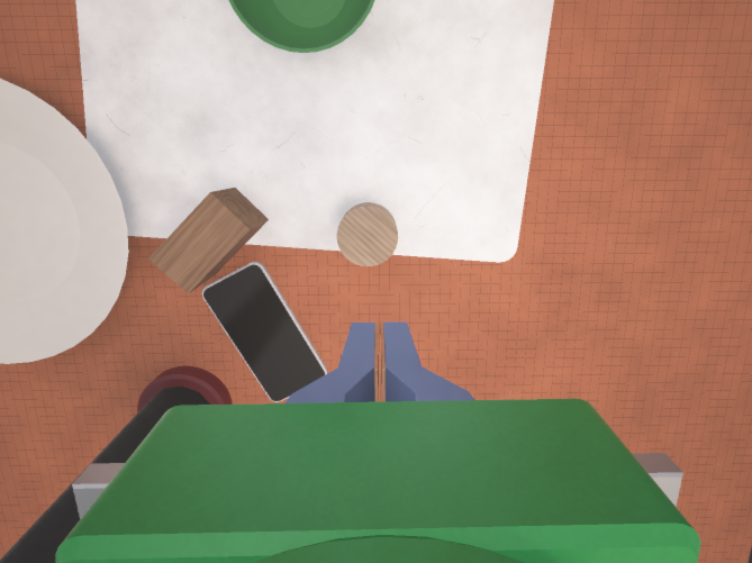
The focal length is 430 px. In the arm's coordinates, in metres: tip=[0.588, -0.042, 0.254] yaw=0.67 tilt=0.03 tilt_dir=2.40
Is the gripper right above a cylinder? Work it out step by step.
Cylinder: pixel (368, 234)
Spot straight below the gripper: (379, 231)
Error right in the image ≈ -0.010 m
Error up in the image ≈ -0.003 m
Image right, in the arm's axes = (cos(yaw), sin(yaw)) = (cos(0.67), sin(0.67)) = (0.784, 0.621)
Image up, in the arm's axes = (-sin(yaw), cos(yaw)) = (-0.621, 0.784)
Move = error right × image right + error up × image up = -0.010 × (0.784, 0.621) + (-0.003) × (-0.621, 0.784) = (-0.006, -0.009) m
New position = tip + move = (0.588, -0.042) + (-0.006, -0.009) = (0.582, -0.051) m
Length of the move = √((-0.006)² + (-0.009)²) = 0.011 m
Lined up (within 0.02 m)? 0.011 < 0.02, so yes
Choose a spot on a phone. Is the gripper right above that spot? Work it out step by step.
Phone: pixel (264, 330)
Spot straight below the gripper: (379, 231)
Error right in the image ≈ -0.116 m
Error up in the image ≈ -0.102 m
Image right, in the arm's axes = (cos(yaw), sin(yaw)) = (cos(0.67), sin(0.67)) = (0.784, 0.621)
Image up, in the arm's axes = (-sin(yaw), cos(yaw)) = (-0.621, 0.784)
Move = error right × image right + error up × image up = -0.116 × (0.784, 0.621) + (-0.102) × (-0.621, 0.784) = (-0.028, -0.152) m
New position = tip + move = (0.588, -0.042) + (-0.028, -0.152) = (0.560, -0.194) m
Length of the move = √((-0.028)² + (-0.152)²) = 0.155 m
Lined up (within 0.02 m)? 0.155 ≥ 0.02, so no
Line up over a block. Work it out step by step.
Block: pixel (208, 238)
Spot straight below the gripper: (379, 231)
Error right in the image ≈ -0.139 m
Error up in the image ≈ 0.000 m
Image right, in the arm's axes = (cos(yaw), sin(yaw)) = (cos(0.67), sin(0.67)) = (0.784, 0.621)
Image up, in the arm's axes = (-sin(yaw), cos(yaw)) = (-0.621, 0.784)
Move = error right × image right + error up × image up = -0.139 × (0.784, 0.621) + 0.000 × (-0.621, 0.784) = (-0.109, -0.086) m
New position = tip + move = (0.588, -0.042) + (-0.109, -0.086) = (0.479, -0.128) m
Length of the move = √((-0.109)² + (-0.086)²) = 0.139 m
Lined up before moving (within 0.02 m)? 0.139 ≥ 0.02, so no
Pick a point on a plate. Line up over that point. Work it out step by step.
Plate: pixel (43, 229)
Spot straight below the gripper: (379, 231)
Error right in the image ≈ -0.315 m
Error up in the image ≈ 0.001 m
Image right, in the arm's axes = (cos(yaw), sin(yaw)) = (cos(0.67), sin(0.67)) = (0.784, 0.621)
Image up, in the arm's axes = (-sin(yaw), cos(yaw)) = (-0.621, 0.784)
Move = error right × image right + error up × image up = -0.315 × (0.784, 0.621) + 0.001 × (-0.621, 0.784) = (-0.248, -0.195) m
New position = tip + move = (0.588, -0.042) + (-0.248, -0.195) = (0.340, -0.237) m
Length of the move = √((-0.248)² + (-0.195)²) = 0.315 m
Lined up before moving (within 0.02 m)? 0.315 ≥ 0.02, so no
